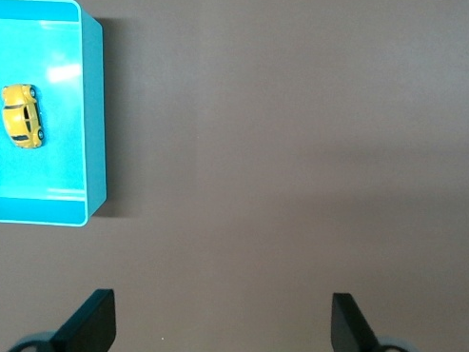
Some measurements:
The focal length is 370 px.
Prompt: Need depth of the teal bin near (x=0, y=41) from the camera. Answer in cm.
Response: Looks like 60.1 cm.

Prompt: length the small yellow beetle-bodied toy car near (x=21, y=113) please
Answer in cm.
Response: I'd guess 10.2 cm.

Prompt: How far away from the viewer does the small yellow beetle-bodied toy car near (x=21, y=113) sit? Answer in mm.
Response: 586 mm from the camera.

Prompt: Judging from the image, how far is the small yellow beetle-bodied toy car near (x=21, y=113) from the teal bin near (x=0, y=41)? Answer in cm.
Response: ~13.0 cm

